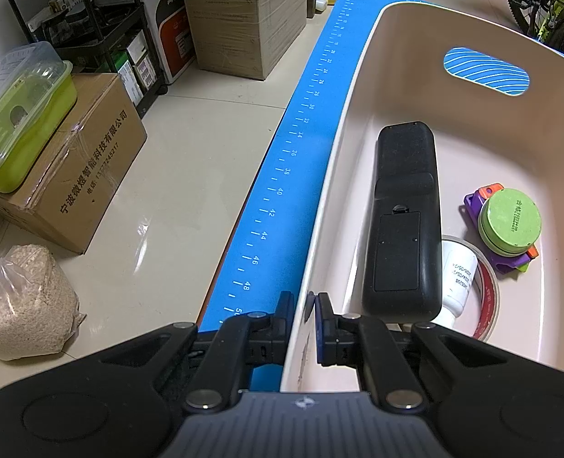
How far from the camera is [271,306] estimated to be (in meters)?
0.226

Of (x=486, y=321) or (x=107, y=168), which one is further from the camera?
(x=107, y=168)

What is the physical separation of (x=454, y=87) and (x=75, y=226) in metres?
0.789

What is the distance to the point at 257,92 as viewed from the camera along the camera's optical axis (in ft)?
3.207

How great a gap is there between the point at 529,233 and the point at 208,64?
1063 millimetres

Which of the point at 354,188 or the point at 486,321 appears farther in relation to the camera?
the point at 354,188

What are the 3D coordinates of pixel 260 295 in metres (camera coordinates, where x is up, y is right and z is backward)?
(-0.046, -0.015, -0.231)

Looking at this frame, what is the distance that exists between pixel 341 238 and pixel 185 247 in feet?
1.940

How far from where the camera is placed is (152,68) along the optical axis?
2.978 ft

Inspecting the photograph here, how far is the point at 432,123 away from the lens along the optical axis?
0.286 m

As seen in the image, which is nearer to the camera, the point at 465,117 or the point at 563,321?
the point at 563,321

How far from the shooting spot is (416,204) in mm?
215

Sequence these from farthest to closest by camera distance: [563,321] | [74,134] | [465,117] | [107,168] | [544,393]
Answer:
[107,168]
[74,134]
[465,117]
[563,321]
[544,393]

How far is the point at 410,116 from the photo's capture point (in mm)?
287

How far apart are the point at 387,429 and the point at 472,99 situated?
0.975ft

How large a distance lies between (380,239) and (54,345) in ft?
2.404

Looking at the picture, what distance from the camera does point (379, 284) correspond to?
0.186 metres

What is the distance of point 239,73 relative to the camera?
3.301ft

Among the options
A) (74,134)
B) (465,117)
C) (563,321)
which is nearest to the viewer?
(563,321)

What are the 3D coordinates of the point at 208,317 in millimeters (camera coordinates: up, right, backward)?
(-61, -51, -225)

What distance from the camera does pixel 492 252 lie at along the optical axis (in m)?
0.218

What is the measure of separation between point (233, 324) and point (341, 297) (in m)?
0.132

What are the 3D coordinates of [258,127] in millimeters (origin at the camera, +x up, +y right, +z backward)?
(280, -68, -913)
